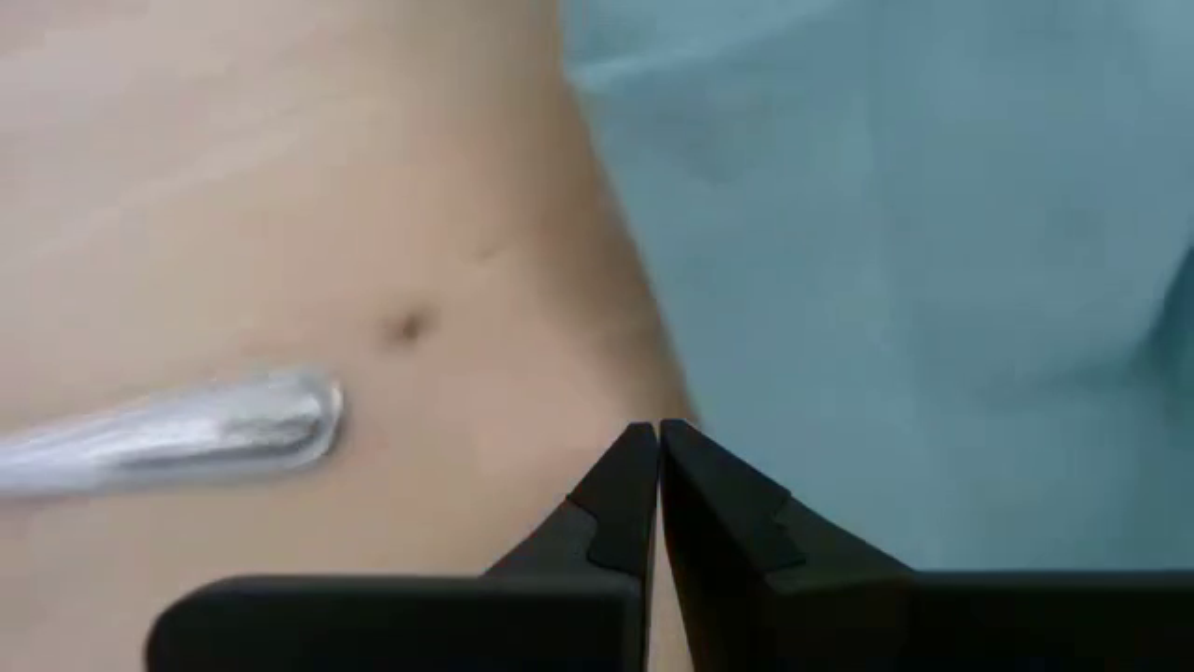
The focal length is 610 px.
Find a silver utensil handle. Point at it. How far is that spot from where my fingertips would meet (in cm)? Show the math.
Where the fingertips would meet: at (658, 447), depth ≈ 11.0 cm
Silver utensil handle: at (178, 434), depth ≈ 12.1 cm
Forward = object depth - fingertip depth = 12.1 - 11.0 = 1.1 cm
Right of the fingertips ≈ -9.6 cm
Down from the fingertips ≈ 0.0 cm
Total distance = sqrt(forward^2 + right^2 + down^2) = sqrt(1.1^2 + (-9.6)^2 + 0.0^2) = 9.7 cm
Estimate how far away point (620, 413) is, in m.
0.150
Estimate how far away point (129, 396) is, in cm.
12.0
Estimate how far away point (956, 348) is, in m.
0.152
